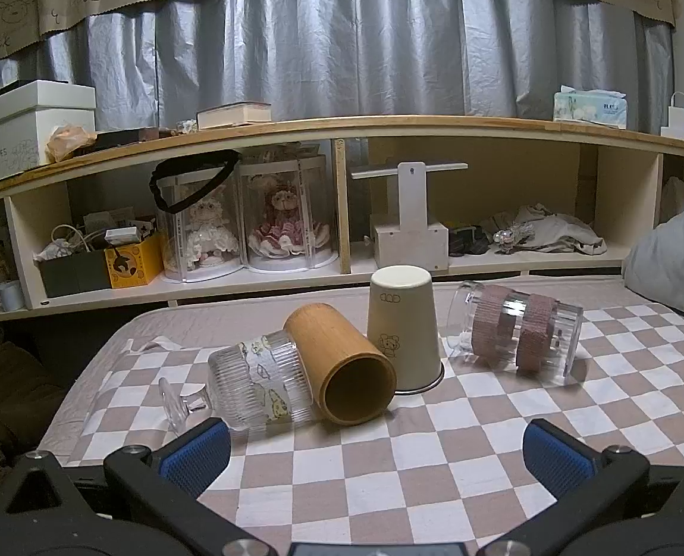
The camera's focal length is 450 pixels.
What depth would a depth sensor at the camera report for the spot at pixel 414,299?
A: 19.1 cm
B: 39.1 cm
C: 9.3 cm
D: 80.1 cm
B: 39.1 cm
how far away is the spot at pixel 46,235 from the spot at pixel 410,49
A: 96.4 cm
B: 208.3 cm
A: 96.4 cm
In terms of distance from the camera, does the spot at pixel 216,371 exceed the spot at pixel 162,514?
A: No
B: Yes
B: Yes
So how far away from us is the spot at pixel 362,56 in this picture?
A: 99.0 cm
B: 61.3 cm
A: 99.0 cm
